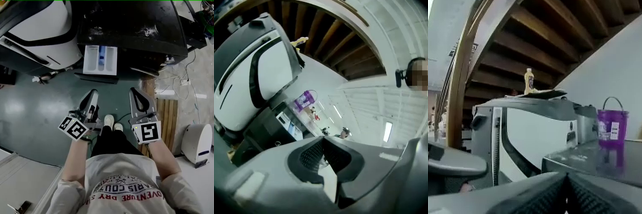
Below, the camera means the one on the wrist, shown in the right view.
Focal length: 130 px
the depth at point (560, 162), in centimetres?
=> 36.4 cm
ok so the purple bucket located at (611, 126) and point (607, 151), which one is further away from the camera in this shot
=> the purple bucket located at (611, 126)
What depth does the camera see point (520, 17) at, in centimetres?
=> 107.5 cm
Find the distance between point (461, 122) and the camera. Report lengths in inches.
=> 57.5 in
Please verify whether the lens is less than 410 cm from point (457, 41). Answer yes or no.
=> yes
